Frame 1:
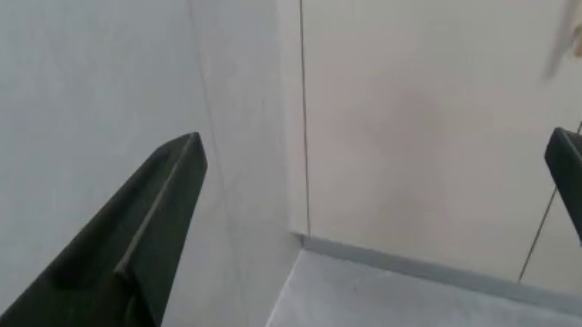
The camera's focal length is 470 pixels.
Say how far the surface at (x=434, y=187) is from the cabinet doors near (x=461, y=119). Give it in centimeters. About 13 cm.
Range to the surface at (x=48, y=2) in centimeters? About 32 cm.
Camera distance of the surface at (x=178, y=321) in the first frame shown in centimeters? About 55 cm.
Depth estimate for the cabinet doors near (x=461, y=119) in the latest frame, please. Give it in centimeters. About 64 cm.
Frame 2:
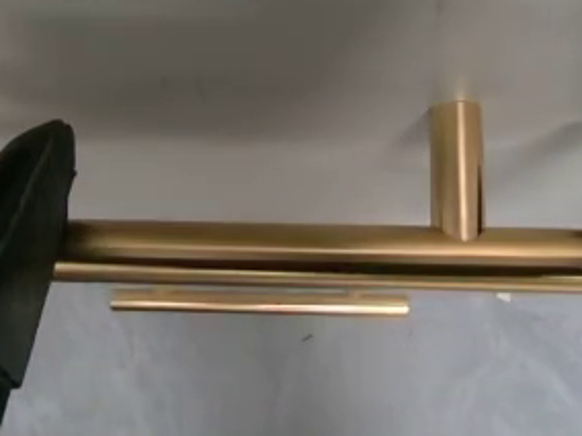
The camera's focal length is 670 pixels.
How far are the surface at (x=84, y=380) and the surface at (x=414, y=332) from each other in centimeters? About 25 cm.
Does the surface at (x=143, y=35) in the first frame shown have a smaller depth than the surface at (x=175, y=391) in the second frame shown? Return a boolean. True
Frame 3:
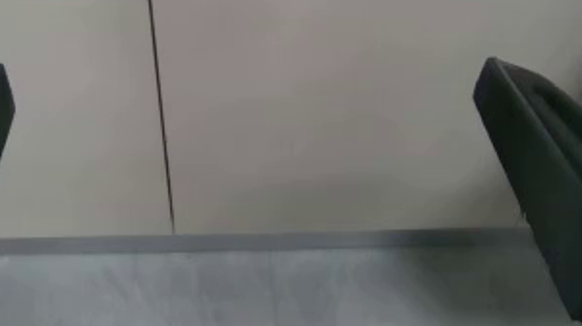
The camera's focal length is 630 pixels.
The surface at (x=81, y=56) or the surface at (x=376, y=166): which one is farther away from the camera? The surface at (x=376, y=166).
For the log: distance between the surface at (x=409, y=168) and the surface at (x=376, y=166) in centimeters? About 4 cm.
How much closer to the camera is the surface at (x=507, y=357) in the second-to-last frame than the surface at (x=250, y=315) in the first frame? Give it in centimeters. 26 cm.
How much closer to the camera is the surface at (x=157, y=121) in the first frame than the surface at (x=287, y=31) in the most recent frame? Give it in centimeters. 9 cm.
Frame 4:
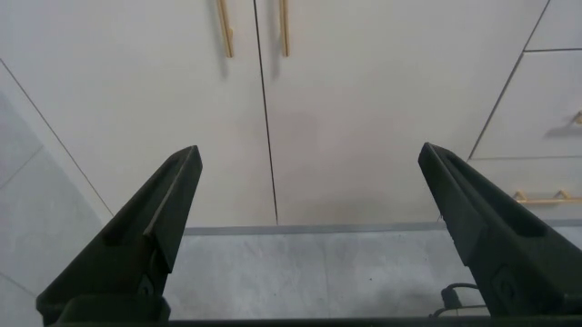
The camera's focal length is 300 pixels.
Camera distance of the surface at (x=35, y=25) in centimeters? About 40 cm.
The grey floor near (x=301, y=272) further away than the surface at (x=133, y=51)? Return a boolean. True
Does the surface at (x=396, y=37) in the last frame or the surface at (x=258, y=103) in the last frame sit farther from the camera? The surface at (x=258, y=103) in the last frame.
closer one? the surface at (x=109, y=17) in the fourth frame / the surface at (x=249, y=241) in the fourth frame The surface at (x=109, y=17) in the fourth frame.
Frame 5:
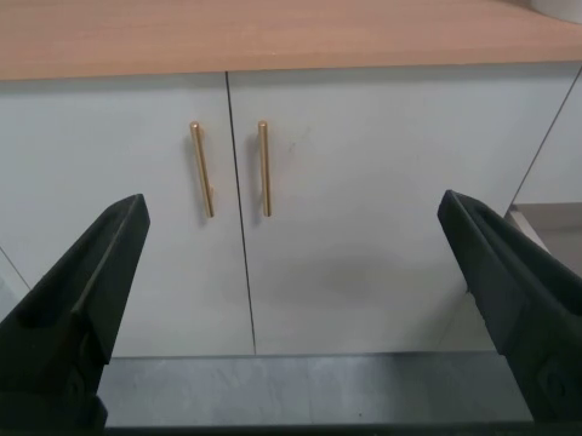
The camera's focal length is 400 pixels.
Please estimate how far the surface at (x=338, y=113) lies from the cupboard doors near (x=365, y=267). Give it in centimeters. About 30 cm.
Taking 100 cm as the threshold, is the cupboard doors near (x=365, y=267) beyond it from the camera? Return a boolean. False
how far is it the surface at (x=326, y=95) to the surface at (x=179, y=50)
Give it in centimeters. About 17 cm.
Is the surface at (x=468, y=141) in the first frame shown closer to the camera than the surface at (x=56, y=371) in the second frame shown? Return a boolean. False
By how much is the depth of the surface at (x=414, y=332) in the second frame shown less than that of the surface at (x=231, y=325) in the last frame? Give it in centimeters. 25 cm.
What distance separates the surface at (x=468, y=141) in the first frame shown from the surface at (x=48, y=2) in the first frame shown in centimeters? About 54 cm.
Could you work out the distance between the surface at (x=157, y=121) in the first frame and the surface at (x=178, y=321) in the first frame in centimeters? About 25 cm.
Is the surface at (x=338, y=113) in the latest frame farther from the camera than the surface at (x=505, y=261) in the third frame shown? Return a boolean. False
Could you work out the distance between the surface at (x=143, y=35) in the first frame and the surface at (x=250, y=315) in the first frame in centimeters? About 52 cm.
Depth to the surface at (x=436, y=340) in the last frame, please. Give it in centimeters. About 87 cm.
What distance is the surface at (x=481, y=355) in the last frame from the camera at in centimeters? About 99 cm.
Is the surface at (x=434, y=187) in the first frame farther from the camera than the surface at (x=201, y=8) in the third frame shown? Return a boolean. True
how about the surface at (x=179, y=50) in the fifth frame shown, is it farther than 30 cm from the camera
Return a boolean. True
